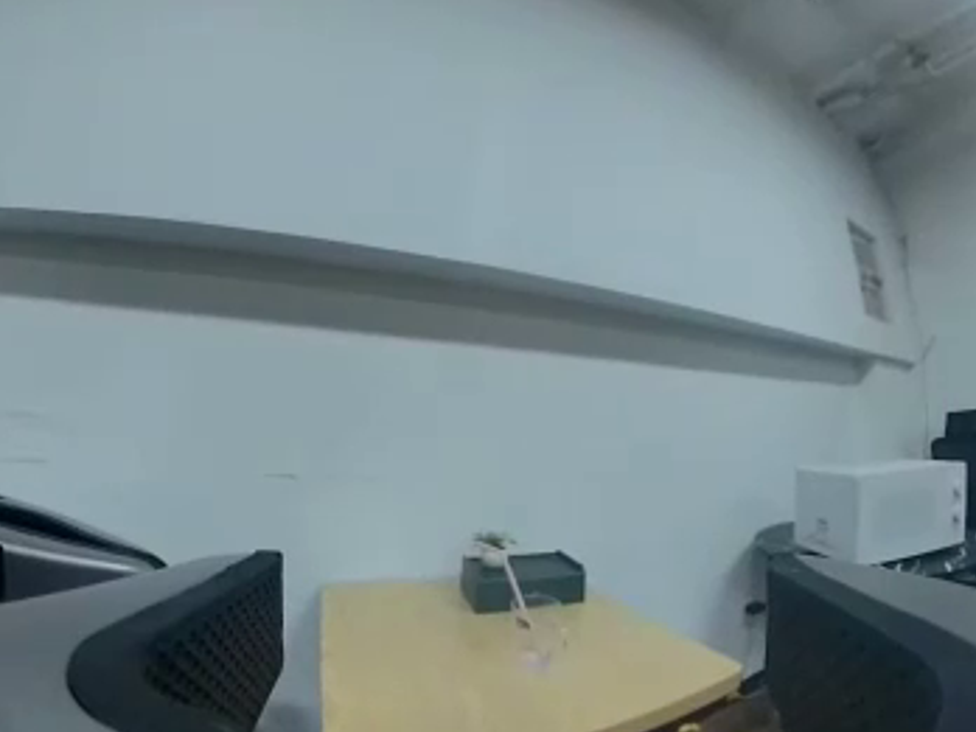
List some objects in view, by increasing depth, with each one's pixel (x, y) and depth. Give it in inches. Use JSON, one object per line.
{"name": "clear plastic cup", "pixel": [539, 618], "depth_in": 29.9}
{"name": "dark green box", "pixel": [556, 576], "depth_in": 32.9}
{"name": "white microwave", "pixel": [901, 509], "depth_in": 33.8}

